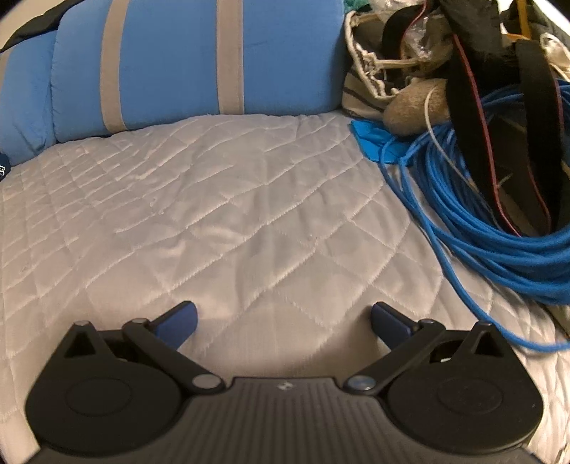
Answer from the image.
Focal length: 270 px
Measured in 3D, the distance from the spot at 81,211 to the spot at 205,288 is 19.0cm.
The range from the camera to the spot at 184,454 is 3.3cm.
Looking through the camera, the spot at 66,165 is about 31.1cm away.
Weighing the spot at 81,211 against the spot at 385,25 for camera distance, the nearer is the spot at 81,211.
